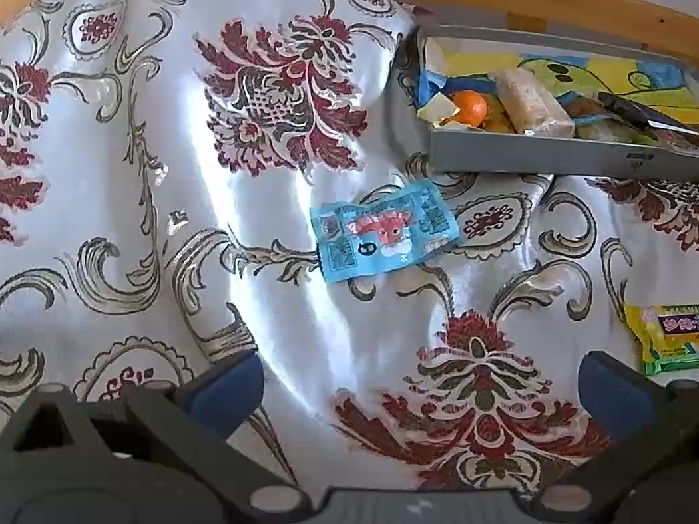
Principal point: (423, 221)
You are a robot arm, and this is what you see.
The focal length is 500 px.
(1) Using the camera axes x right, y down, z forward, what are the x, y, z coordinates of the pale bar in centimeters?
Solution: (9.3, -11.2, 39.1)
